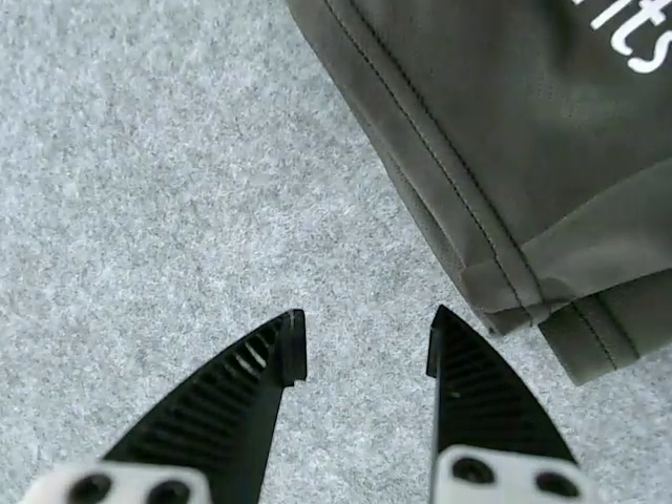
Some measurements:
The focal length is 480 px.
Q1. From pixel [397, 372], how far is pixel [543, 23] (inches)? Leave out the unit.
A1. 5.1

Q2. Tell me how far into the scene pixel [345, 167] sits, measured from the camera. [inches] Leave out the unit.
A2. 6.7

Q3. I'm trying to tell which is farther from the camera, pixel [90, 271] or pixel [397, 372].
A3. pixel [90, 271]

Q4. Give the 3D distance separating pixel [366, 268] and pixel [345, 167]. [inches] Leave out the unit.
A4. 1.5

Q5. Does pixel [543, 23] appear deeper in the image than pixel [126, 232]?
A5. no

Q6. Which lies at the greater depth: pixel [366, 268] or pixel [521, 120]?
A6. pixel [366, 268]

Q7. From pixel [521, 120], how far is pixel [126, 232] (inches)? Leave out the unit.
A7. 6.5

